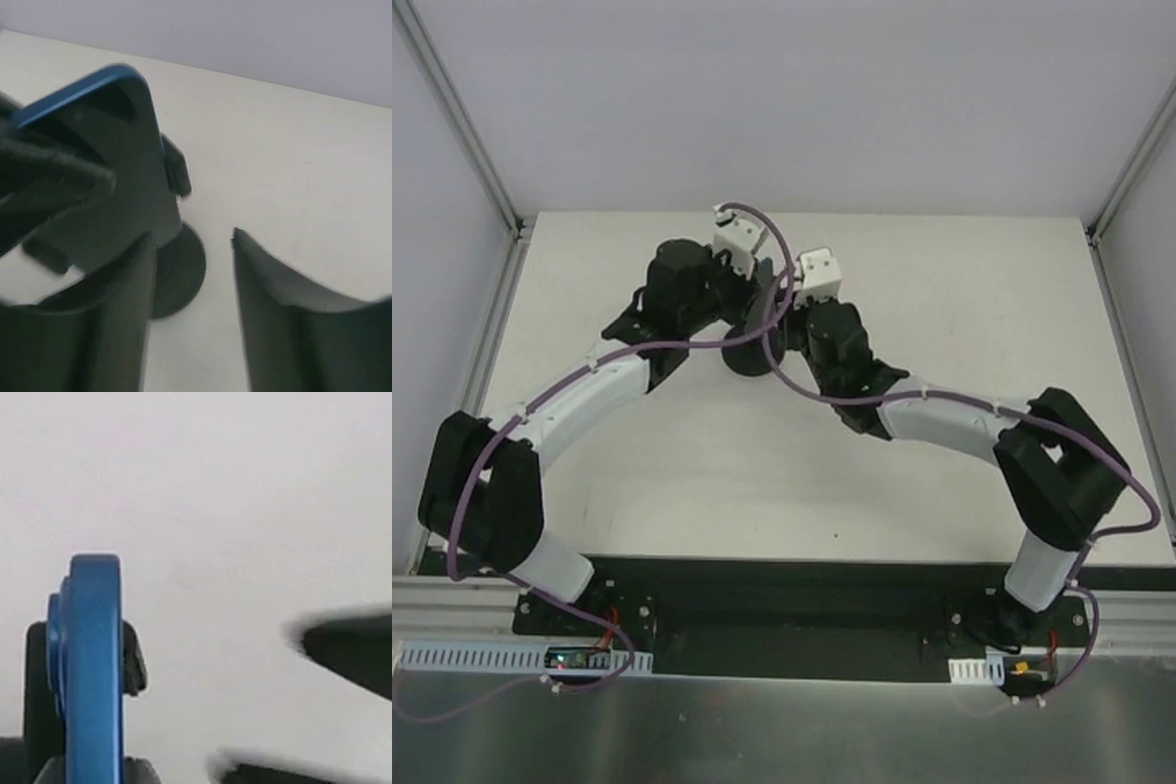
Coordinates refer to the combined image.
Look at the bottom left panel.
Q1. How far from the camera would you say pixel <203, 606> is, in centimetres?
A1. 38.6 cm

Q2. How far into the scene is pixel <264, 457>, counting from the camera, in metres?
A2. 0.426 m

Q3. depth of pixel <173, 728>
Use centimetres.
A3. 35.7 cm

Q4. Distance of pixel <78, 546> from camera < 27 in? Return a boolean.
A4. true

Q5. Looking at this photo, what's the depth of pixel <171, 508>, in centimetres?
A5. 41.0 cm

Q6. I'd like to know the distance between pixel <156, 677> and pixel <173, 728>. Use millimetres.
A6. 27 mm

